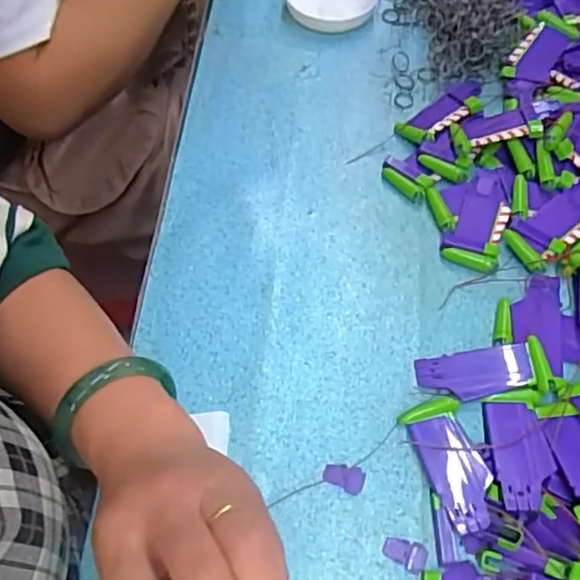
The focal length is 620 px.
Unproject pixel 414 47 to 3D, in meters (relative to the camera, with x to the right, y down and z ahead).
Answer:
(0.122, -0.237, 0.617)

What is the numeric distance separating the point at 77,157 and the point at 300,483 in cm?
52.4

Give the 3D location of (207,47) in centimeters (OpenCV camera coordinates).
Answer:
(-8.2, -24.0, 63.1)

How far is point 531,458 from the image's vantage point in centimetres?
39.0

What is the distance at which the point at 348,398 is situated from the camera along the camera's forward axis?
17.10 inches

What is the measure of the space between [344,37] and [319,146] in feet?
0.491

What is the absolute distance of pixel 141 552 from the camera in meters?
0.232

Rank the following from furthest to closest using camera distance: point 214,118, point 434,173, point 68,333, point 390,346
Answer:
point 214,118 → point 434,173 → point 390,346 → point 68,333

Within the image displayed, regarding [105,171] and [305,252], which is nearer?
[305,252]

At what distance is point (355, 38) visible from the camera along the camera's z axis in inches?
24.96

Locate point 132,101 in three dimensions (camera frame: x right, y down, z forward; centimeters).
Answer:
(-18.9, -22.5, 76.1)

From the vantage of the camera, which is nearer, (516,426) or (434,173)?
(516,426)

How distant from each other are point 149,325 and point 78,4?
35.8 centimetres

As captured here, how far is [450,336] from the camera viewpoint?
0.457m

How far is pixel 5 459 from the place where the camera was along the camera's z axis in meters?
0.272

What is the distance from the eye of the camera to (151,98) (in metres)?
0.759

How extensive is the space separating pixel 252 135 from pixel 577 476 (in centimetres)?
38.3

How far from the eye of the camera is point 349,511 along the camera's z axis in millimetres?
393

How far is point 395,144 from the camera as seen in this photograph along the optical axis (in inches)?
21.81

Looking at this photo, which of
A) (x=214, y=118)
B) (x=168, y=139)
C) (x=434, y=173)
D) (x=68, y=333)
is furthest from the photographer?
(x=168, y=139)

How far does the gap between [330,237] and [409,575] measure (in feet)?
0.852

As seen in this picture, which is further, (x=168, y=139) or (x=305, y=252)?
(x=168, y=139)

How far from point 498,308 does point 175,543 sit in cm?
32.2
